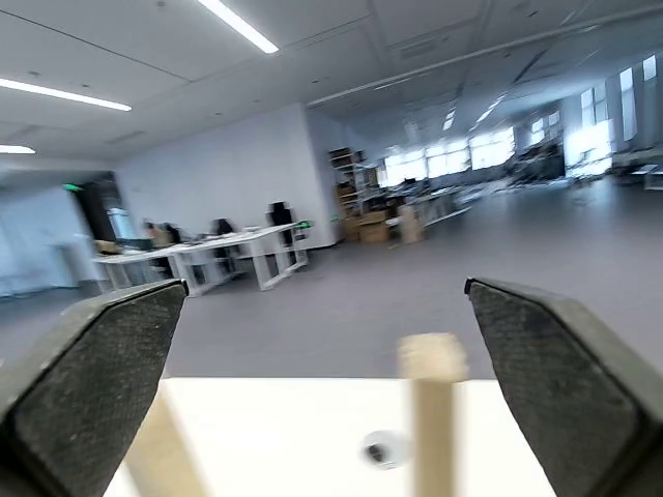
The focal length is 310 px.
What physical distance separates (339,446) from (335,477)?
42 millimetres

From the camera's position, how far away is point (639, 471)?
0.146 ft

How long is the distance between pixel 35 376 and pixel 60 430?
0.037 feet

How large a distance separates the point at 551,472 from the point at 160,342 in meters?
0.096

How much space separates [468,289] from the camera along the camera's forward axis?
0.098 meters

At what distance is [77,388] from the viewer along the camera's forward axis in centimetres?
6.0

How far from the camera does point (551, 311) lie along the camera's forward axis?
0.208ft

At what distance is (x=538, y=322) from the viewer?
6.6 cm

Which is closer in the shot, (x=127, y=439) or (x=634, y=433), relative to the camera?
(x=634, y=433)

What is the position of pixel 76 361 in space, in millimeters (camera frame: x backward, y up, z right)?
(-60, -18, -48)

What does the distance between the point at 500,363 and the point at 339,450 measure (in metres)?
0.368

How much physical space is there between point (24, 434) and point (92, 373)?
0.046 ft

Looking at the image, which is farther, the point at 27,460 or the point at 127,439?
the point at 127,439

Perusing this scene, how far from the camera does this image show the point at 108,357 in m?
0.066

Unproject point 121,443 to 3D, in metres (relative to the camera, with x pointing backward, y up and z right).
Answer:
(-0.070, -0.039, -0.046)

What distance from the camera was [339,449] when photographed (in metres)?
0.390

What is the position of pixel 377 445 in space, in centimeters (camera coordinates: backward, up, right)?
(-38.3, -21.6, 6.0)

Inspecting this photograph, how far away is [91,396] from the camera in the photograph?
6.3cm

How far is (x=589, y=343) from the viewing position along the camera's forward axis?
2.19 inches

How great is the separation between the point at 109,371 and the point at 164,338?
2.0 cm
